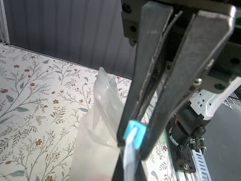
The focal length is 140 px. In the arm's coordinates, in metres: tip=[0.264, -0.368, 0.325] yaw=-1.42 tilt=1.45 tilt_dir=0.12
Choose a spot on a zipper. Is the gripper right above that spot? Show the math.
Zipper: at (130, 165)
Where the gripper would land: (126, 155)
Error right in the picture ≈ -0.004 m
Error up in the picture ≈ -0.016 m
Picture right, in the arm's axes = (cos(yaw), sin(yaw)) = (cos(-1.42), sin(-1.42)) = (0.150, -0.989)
Picture up, in the arm's axes = (-sin(yaw), cos(yaw)) = (0.989, 0.150)
Move = error right × picture right + error up × picture up = -0.004 × (0.150, -0.989) + (-0.016) × (0.989, 0.150) = (-0.016, 0.002) m
Goal = tip + move = (0.264, -0.368) + (-0.016, 0.002) = (0.248, -0.366) m
Length of the move = √((-0.016)² + 0.002²) = 0.016 m
Lined up (within 0.02 m)? 0.016 < 0.02, so yes
